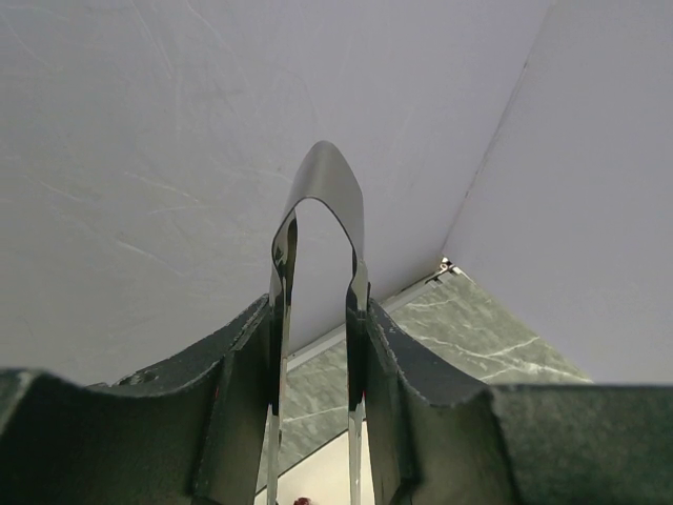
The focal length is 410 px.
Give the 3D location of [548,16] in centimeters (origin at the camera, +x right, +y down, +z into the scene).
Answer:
(18.8, -21.0, 35.8)

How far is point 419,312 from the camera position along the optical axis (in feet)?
1.50

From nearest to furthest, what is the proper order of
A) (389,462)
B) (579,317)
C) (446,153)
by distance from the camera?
(389,462) → (446,153) → (579,317)

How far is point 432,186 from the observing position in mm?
418

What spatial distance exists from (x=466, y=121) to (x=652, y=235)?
189mm

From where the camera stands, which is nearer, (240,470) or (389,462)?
(389,462)

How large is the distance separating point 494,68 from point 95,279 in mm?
351

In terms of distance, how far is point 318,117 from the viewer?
263 mm

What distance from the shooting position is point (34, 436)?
1.34 inches

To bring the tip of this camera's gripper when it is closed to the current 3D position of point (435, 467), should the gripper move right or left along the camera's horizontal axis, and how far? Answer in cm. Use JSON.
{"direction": "right", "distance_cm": 1.9}

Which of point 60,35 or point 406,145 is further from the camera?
point 406,145

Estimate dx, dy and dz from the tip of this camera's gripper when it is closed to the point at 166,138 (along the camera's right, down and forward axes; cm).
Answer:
(-8.0, -7.7, 5.9)

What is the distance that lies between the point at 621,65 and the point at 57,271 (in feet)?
1.40

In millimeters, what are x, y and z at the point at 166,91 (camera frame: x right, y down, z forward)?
(-80, -78, 194)

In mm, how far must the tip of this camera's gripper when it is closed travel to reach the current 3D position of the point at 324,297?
258

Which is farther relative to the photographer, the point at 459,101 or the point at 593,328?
the point at 593,328

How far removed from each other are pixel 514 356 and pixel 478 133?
9.24 inches

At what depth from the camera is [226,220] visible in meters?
0.27

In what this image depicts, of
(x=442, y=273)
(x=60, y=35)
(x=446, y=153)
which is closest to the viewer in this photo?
(x=60, y=35)

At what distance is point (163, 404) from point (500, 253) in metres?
0.48

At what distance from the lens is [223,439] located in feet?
0.25

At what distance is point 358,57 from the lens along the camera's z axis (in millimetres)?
254

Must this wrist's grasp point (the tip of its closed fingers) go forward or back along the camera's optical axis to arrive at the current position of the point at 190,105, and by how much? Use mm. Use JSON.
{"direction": "forward", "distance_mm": 56}

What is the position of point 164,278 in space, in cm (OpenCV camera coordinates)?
(-10.9, 1.5, 26.3)

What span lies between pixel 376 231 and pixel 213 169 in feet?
0.65

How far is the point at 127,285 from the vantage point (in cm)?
24.9

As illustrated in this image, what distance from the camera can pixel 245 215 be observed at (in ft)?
0.90
